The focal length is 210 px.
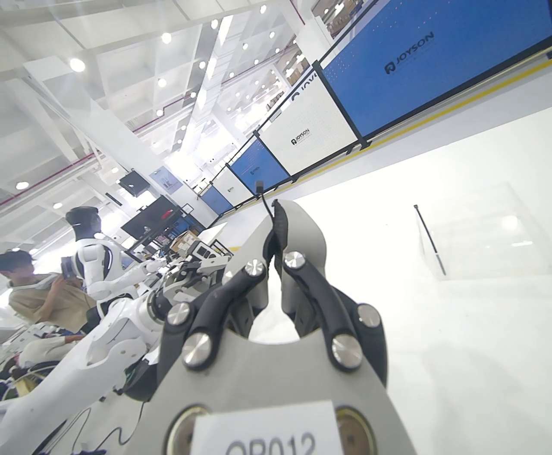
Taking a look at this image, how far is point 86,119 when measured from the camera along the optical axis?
14.952 ft

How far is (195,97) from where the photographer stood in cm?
702.4

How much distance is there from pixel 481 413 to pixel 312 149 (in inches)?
114.20

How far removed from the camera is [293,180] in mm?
3370

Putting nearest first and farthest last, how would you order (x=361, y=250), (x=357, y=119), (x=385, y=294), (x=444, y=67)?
(x=385, y=294) < (x=361, y=250) < (x=444, y=67) < (x=357, y=119)

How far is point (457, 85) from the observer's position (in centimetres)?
166.4

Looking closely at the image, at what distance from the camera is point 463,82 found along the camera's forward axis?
5.375ft

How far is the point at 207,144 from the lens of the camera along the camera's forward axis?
7.04m

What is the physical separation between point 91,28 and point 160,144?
2.99 meters

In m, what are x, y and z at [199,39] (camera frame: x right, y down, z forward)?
(-2.517, -5.591, 6.064)

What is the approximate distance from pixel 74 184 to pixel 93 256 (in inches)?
296.18

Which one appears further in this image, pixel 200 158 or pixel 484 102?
pixel 200 158

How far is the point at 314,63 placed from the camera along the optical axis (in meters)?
2.04

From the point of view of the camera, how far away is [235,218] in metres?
4.05

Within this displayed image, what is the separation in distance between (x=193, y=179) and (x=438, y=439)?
300.60 inches

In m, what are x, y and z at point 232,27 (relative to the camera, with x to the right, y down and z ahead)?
(-1.512, -6.031, 6.137)

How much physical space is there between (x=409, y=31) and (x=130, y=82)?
23.622ft

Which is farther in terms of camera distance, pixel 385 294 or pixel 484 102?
pixel 484 102

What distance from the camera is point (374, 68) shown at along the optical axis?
6.031 ft

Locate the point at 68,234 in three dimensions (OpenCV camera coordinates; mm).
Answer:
(-6412, 536, 5772)

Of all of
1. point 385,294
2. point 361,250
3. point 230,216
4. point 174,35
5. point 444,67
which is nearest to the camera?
point 385,294

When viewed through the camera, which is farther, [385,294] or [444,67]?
[444,67]

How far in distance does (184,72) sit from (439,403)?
28.213 feet
